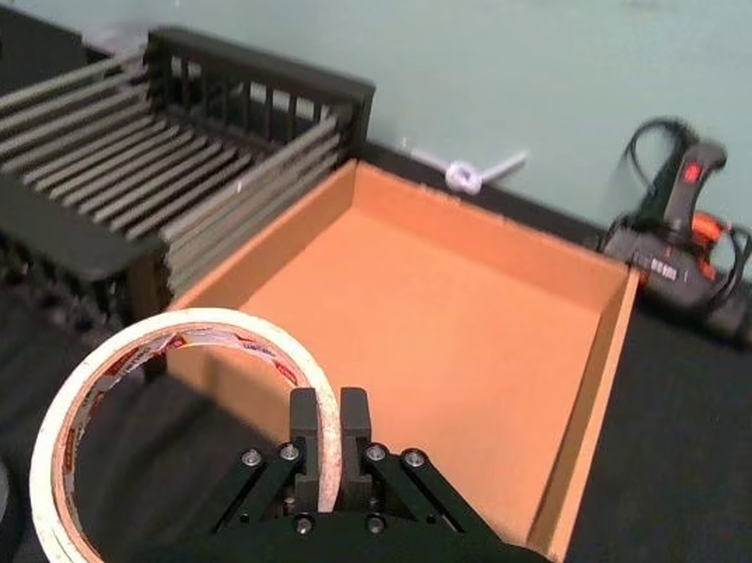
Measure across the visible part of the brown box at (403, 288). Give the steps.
Physical size ≈ 20.5 cm
Opposite edges: (290, 209), (599, 427)
Size in pixels = √((599 - 290)² + (427 - 209)²) = 378 px
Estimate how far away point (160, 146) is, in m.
0.477
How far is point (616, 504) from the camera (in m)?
0.252
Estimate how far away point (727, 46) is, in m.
0.332
